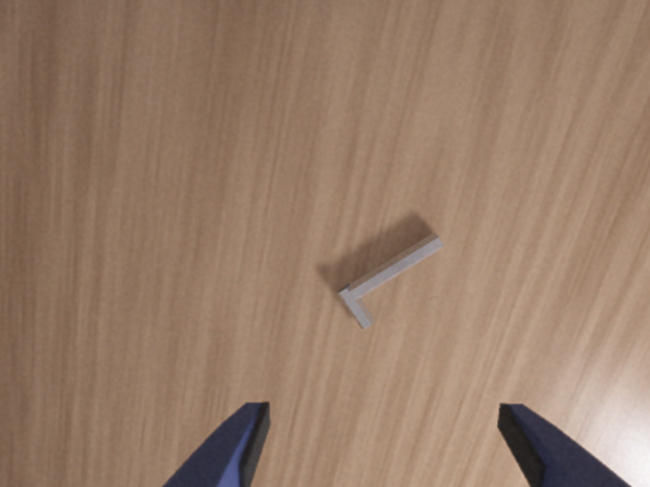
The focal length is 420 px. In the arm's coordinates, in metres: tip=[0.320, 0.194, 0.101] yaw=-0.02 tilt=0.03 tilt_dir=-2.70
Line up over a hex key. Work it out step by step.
Hex key: pixel (385, 275)
Where the gripper would land: (376, 287)
Error right in the picture ≈ 0.005 m
Error up in the picture ≈ 0.010 m
Picture right, in the arm's axes = (cos(yaw), sin(yaw)) = (cos(-0.02), sin(-0.02)) = (1.000, -0.020)
Picture up, in the arm's axes = (-sin(yaw), cos(yaw)) = (0.020, 1.000)
Move = error right × picture right + error up × picture up = 0.005 × (1.000, -0.020) + 0.010 × (0.020, 1.000) = (0.005, 0.010) m
Goal = tip + move = (0.320, 0.194) + (0.005, 0.010) = (0.325, 0.204) m
Length of the move = √(0.005² + 0.010²) = 0.011 m
Already lined up (within 0.02 m)? 0.011 < 0.02, so yes
